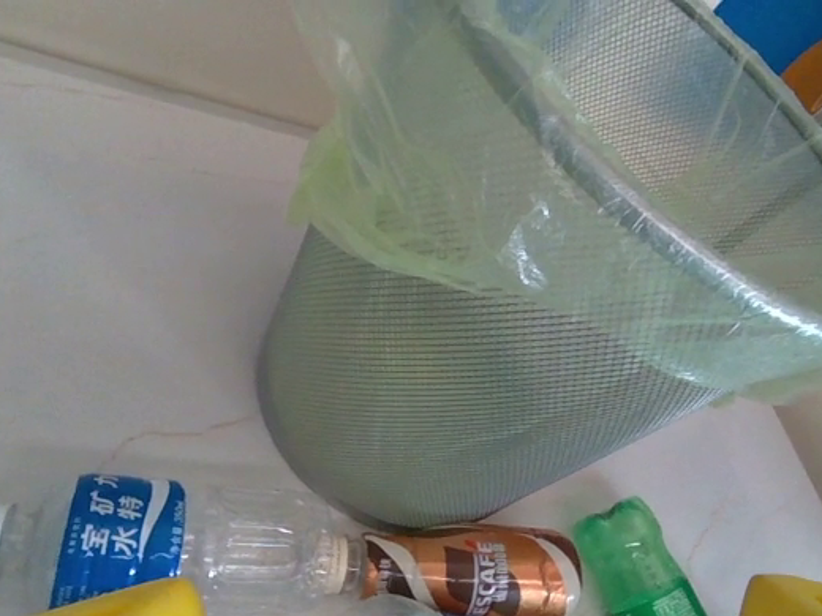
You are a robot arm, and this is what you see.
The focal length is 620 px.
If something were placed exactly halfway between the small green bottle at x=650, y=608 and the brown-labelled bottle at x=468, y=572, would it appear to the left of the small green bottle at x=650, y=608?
Yes.
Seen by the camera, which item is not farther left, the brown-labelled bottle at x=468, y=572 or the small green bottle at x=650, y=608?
The small green bottle.
